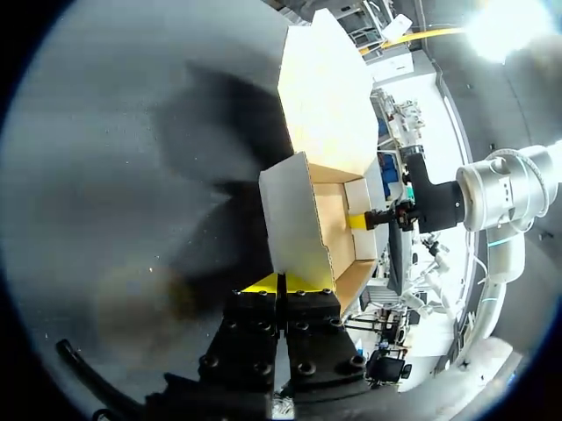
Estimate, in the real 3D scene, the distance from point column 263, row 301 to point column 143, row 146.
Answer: I'd say 111 mm.
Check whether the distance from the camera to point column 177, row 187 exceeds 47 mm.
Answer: yes
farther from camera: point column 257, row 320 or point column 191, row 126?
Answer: It's point column 191, row 126.
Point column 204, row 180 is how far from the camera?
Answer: 118 mm.
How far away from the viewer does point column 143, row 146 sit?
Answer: Roughly 86 mm from the viewpoint.
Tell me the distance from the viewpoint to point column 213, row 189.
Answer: 123 mm or so.
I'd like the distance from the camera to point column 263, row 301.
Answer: 76 mm from the camera.
